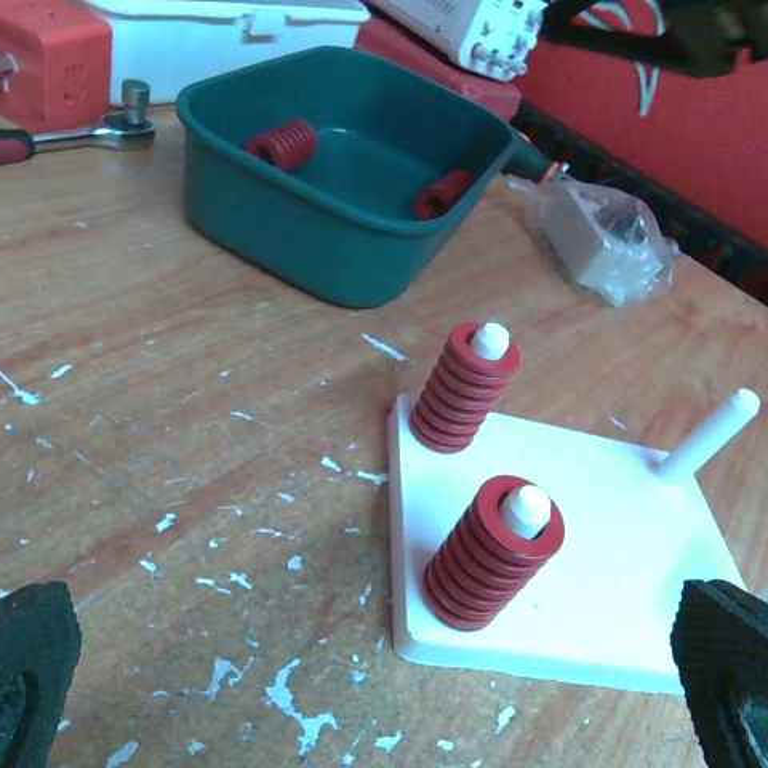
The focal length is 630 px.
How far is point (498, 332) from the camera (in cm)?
24.3
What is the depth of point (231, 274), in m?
0.341
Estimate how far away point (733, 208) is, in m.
0.613
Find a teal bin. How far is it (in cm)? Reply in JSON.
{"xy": [332, 224], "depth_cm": 30.6}
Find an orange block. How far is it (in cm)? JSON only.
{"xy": [40, 52], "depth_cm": 34.5}
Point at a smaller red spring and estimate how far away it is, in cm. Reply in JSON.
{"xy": [484, 564], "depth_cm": 19.1}
